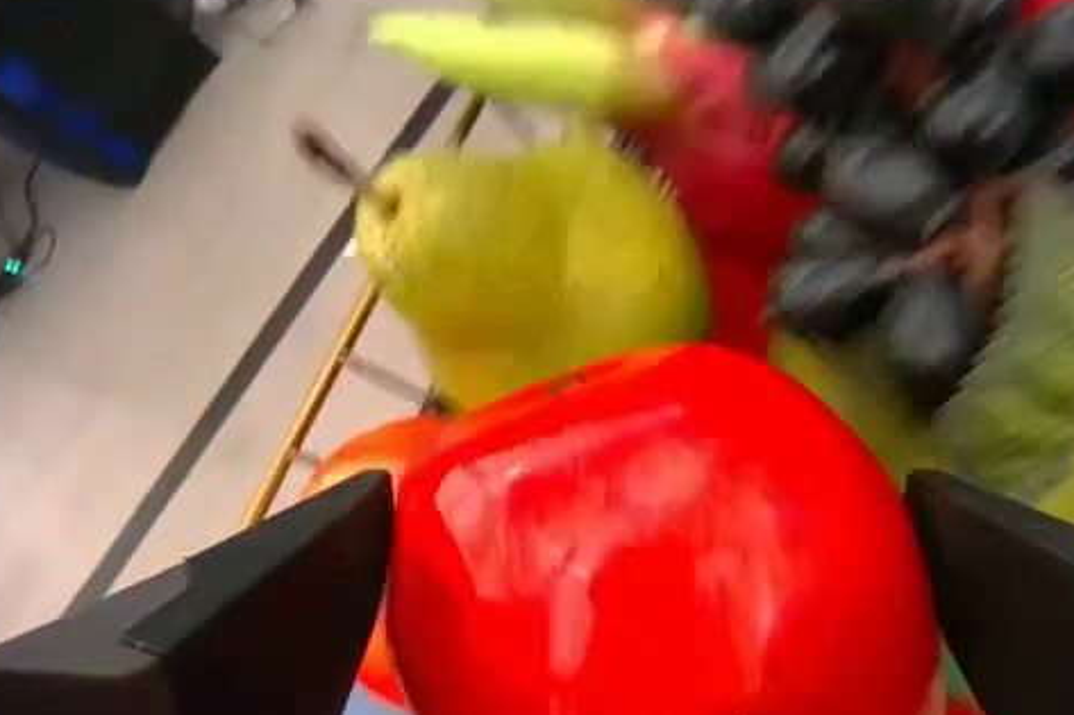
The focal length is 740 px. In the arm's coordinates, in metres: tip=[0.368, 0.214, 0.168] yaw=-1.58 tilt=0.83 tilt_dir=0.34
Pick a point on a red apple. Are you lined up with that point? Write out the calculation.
Red apple: at (668, 568)
Going straight down, the gripper lands at: (660, 509)
Offset right in the image ≈ 0.007 m
Offset up in the image ≈ -0.012 m
Image right, in the arm's axes = (cos(yaw), sin(yaw)) = (cos(-1.58), sin(-1.58)) = (-0.009, -1.000)
Image up, in the arm's axes = (-sin(yaw), cos(yaw)) = (1.000, -0.009)
Move = offset right × image right + offset up × image up = 0.007 × (-0.009, -1.000) + (-0.012) × (1.000, -0.009) = (-0.012, -0.007) m
New position = tip + move = (0.368, 0.214) + (-0.012, -0.007) = (0.356, 0.207) m
Length of the move = √((-0.012)² + (-0.007)²) = 0.014 m
Lined up (within 0.02 m)? 0.014 < 0.02, so yes
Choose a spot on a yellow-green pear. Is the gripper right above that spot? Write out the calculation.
Yellow-green pear: at (518, 255)
Going straight down, the gripper lands at: (660, 509)
Offset right in the image ≈ -0.025 m
Offset up in the image ≈ 0.052 m
Image right, in the arm's axes = (cos(yaw), sin(yaw)) = (cos(-1.58), sin(-1.58)) = (-0.009, -1.000)
Image up, in the arm's axes = (-sin(yaw), cos(yaw)) = (1.000, -0.009)
Move = offset right × image right + offset up × image up = -0.025 × (-0.009, -1.000) + 0.052 × (1.000, -0.009) = (0.052, 0.025) m
New position = tip + move = (0.368, 0.214) + (0.052, 0.025) = (0.420, 0.239) m
Length of the move = √(0.052² + 0.025²) = 0.058 m
Lined up (within 0.02 m)? 0.058 ≥ 0.02, so no
